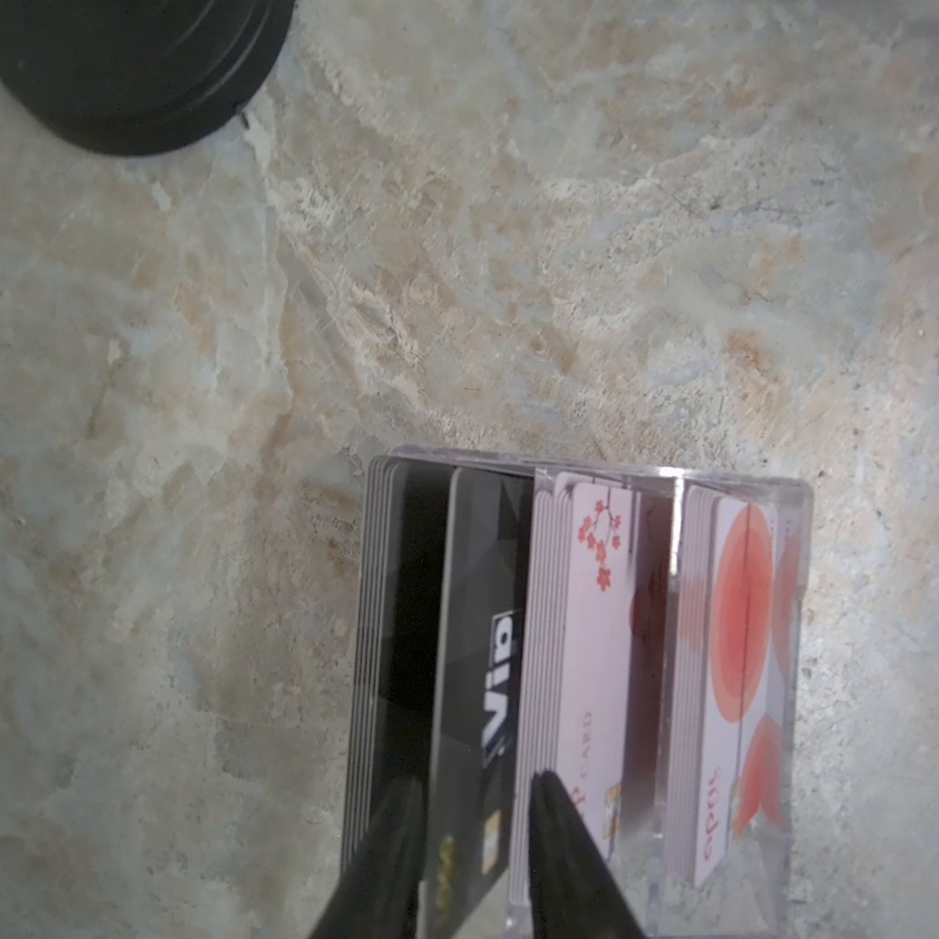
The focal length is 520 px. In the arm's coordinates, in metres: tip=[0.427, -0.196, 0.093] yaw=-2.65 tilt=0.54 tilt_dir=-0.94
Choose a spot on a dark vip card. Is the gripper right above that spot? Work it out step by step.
Dark vip card: pixel (480, 634)
Going straight down, the gripper lands at: (480, 769)
Error right in the image ≈ 0.001 m
Error up in the image ≈ 0.025 m
Image right, in the arm's axes = (cos(yaw), sin(yaw)) = (cos(-2.65), sin(-2.65)) = (-0.882, -0.472)
Image up, in the arm's axes = (-sin(yaw), cos(yaw)) = (0.472, -0.882)
Move = error right × image right + error up × image up = 0.001 × (-0.882, -0.472) + 0.025 × (0.472, -0.882) = (0.011, -0.023) m
Goal = tip + move = (0.427, -0.196) + (0.011, -0.023) = (0.438, -0.219) m
Length of the move = √(0.011² + (-0.023)²) = 0.025 m
Lined up (within 0.02 m)? 0.025 ≥ 0.02, so no
